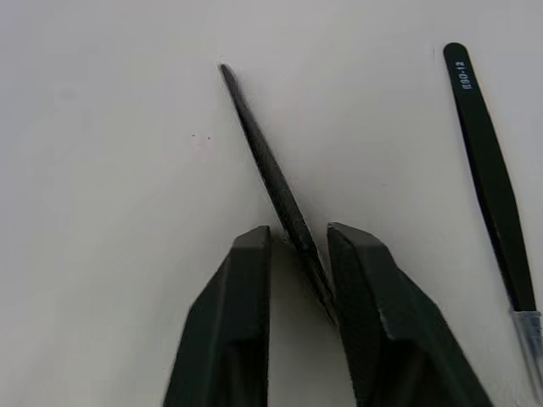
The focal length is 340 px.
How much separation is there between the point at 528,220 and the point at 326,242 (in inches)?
2.47

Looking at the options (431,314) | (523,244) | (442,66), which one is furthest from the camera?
(442,66)

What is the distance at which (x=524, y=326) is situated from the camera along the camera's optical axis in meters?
0.09

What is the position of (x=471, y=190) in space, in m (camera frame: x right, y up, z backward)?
(0.064, 0.004, -0.106)

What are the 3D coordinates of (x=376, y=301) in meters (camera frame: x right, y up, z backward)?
(0.020, -0.019, -0.063)

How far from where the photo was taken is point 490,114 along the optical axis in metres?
0.12

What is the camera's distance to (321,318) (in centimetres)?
8.8

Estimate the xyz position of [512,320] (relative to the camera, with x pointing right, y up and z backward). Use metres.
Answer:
(0.066, -0.032, -0.091)

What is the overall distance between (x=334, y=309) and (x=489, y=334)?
0.142 ft

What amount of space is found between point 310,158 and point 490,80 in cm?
7.4

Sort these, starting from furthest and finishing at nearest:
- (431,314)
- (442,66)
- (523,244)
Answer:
(442,66)
(523,244)
(431,314)

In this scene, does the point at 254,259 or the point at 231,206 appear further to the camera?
the point at 231,206

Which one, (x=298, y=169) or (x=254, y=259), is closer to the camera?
(x=254, y=259)

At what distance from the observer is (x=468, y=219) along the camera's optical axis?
4.03 inches

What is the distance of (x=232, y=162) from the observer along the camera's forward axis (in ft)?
0.36

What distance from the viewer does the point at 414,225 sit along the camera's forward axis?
102 mm

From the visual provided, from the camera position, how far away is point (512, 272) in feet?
0.31

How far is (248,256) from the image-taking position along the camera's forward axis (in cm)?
7.4

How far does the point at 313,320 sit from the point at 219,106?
0.249 feet

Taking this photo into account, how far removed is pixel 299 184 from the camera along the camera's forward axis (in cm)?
10.5

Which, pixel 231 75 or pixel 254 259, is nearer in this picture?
pixel 254 259

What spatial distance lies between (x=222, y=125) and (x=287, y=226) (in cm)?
4.2
